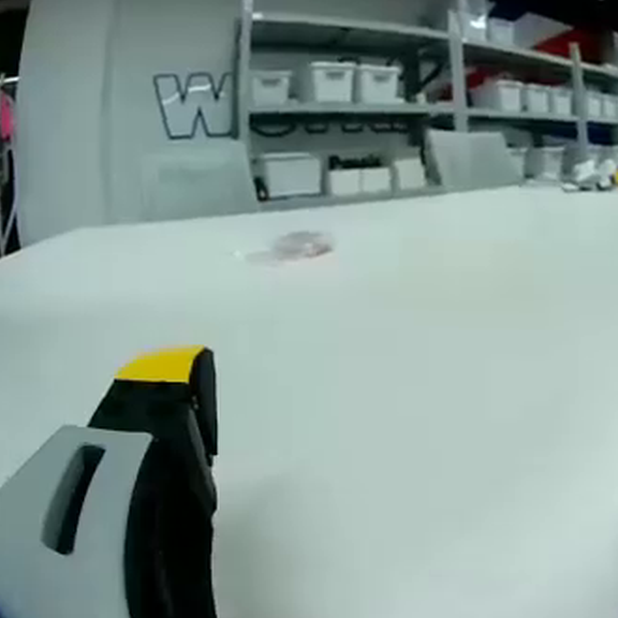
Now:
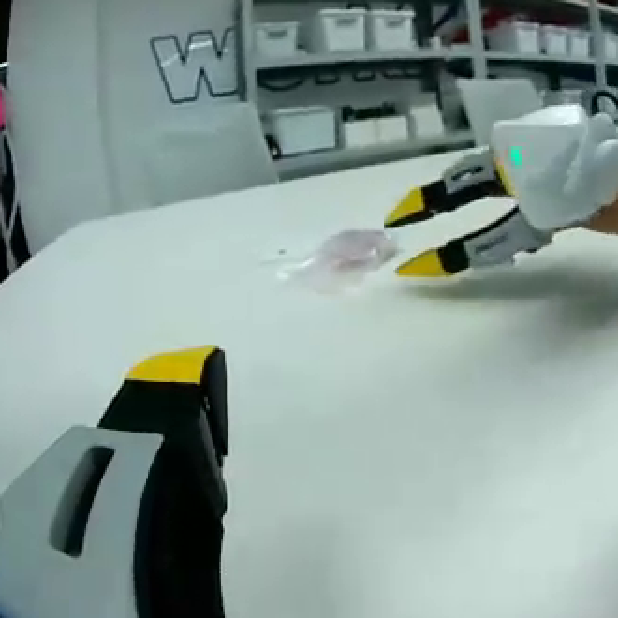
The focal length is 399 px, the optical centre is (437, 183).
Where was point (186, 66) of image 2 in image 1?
[184, 105]
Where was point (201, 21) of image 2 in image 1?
[201, 63]
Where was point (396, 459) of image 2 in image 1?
[274, 339]
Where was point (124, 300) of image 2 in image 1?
[116, 273]
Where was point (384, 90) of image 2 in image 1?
[371, 143]
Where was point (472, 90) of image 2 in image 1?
[444, 140]
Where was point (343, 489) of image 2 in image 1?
[235, 350]
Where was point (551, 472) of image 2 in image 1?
[368, 352]
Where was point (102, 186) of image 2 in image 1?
[97, 209]
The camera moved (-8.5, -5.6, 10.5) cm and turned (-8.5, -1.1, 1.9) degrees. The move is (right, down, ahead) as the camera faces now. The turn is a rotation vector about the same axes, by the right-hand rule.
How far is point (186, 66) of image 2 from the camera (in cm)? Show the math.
Match in image 1: (184, 105)
Lens distortion: too large to triangulate
Depth by eye: about 207.6 cm
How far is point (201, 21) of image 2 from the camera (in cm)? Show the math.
Match in image 1: (201, 63)
Lens distortion: too large to triangulate
Depth by eye: about 210.3 cm
